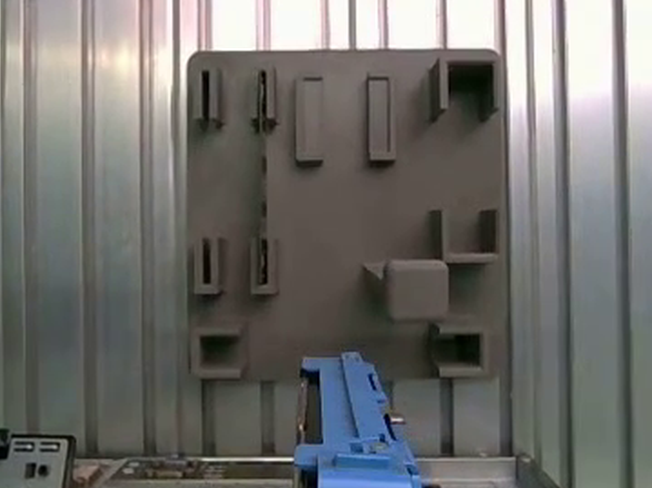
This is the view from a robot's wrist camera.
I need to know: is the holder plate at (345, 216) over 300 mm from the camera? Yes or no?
yes

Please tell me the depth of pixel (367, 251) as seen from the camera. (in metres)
0.470 m

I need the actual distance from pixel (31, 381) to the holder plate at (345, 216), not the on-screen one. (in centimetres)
23.8 cm

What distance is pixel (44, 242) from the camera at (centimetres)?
47.7 cm

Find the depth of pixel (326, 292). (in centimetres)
47.1 cm

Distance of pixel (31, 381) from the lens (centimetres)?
47.8 cm

